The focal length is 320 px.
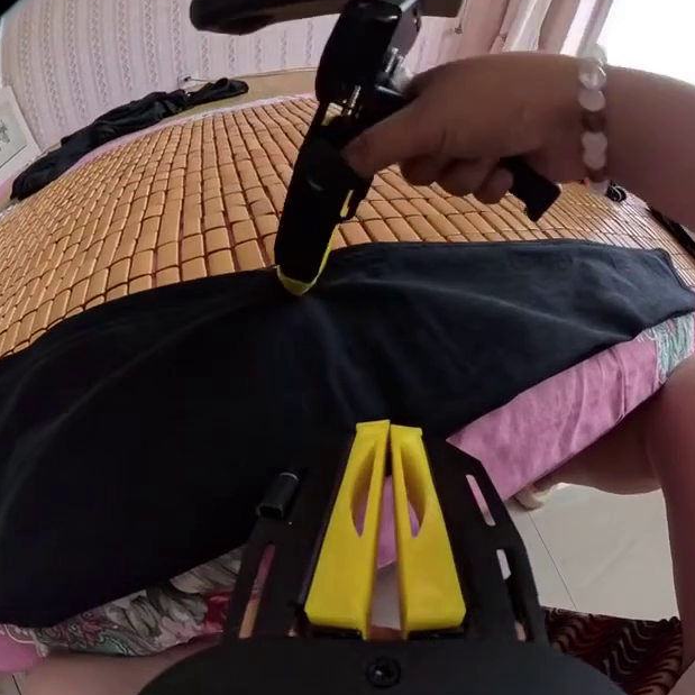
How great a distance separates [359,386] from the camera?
0.234 metres

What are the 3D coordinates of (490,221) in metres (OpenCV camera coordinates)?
(0.199, -0.193, 0.425)

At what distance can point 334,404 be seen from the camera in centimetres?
22.4

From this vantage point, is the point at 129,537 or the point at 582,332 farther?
the point at 582,332

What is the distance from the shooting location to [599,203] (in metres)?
0.576

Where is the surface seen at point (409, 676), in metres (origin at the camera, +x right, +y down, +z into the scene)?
(0.008, 0.054, 0.033)

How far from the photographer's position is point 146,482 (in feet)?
0.603

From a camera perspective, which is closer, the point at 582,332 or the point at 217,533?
the point at 217,533

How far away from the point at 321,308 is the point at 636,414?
1.599ft

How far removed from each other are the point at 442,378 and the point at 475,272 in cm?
14.2

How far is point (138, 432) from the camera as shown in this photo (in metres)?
0.204

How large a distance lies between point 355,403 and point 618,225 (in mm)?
727

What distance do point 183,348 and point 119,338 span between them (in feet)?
0.237

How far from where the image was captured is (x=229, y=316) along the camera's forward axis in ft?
0.874

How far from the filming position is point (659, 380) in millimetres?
314

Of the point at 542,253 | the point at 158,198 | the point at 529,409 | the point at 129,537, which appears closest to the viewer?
the point at 129,537

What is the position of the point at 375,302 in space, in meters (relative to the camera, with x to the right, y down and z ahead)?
(0.024, -0.040, 0.279)

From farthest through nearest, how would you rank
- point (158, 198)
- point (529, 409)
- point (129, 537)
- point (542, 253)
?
point (158, 198) > point (542, 253) > point (529, 409) > point (129, 537)

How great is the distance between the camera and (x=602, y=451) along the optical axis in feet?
1.381

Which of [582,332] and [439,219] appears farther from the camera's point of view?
[439,219]

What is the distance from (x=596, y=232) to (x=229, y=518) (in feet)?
2.281

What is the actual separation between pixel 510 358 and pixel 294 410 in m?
0.185

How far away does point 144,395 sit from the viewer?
22.1 centimetres
